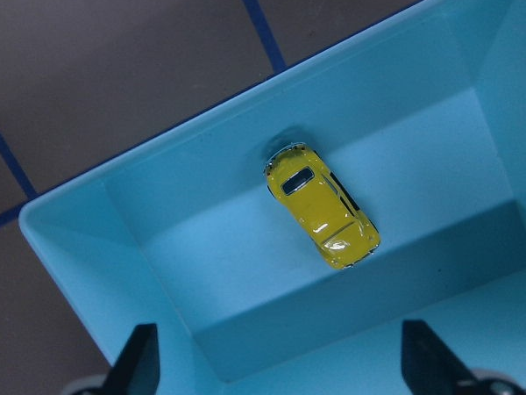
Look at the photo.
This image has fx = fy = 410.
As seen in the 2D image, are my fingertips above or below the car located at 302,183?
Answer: below
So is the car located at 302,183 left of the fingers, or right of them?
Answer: right
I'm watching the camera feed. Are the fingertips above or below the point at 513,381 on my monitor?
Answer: above
